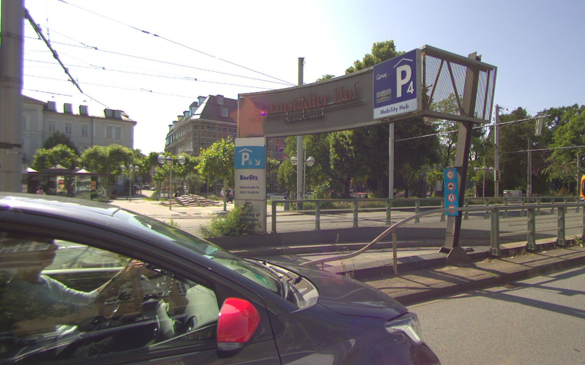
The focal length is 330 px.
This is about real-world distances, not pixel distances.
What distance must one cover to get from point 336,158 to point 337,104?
2363 centimetres

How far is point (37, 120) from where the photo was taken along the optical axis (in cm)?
5767

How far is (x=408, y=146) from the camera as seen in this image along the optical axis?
31.0 metres

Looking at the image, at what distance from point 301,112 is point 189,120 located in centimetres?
7006

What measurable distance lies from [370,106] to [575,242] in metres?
6.89

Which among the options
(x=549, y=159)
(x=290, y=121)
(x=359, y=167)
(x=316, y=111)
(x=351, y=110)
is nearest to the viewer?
(x=351, y=110)

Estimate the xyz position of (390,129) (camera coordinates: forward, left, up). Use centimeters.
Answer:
(2667, -796, 405)

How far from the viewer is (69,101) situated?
200 ft

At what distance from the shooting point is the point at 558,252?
7469 millimetres

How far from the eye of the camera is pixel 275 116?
8799mm

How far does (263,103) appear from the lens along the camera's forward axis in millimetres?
9019

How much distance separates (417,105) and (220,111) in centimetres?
7294

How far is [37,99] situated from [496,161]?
7218 cm

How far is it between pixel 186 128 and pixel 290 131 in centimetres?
7197

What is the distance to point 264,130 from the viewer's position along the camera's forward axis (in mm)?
8913

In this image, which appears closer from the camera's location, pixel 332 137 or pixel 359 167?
pixel 332 137

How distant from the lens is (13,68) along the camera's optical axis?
653cm

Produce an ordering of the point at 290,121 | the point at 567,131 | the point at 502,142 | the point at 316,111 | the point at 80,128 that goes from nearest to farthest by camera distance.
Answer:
the point at 316,111 → the point at 290,121 → the point at 502,142 → the point at 567,131 → the point at 80,128

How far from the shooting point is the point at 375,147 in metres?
29.8

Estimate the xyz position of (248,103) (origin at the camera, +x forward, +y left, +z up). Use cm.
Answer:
(919, 120, 207)

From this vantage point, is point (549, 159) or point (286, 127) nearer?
point (286, 127)

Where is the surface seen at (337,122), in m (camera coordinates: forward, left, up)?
(7.75, -1.05, 1.35)

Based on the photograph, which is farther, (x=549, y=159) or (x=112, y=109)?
(x=112, y=109)
